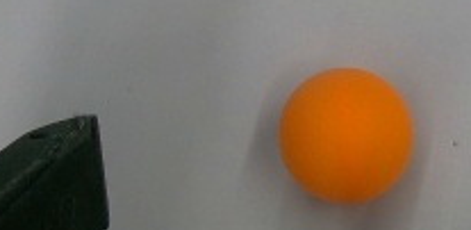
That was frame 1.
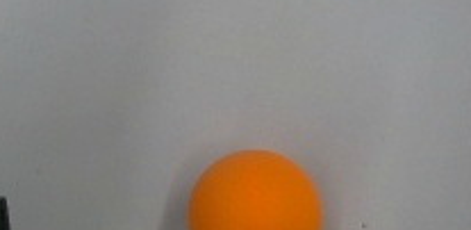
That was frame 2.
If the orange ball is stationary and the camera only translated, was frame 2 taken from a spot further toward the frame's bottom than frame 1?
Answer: no
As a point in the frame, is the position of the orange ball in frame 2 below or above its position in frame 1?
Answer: below
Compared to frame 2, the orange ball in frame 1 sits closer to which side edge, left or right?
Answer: right
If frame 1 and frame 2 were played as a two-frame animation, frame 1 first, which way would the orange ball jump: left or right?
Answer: left
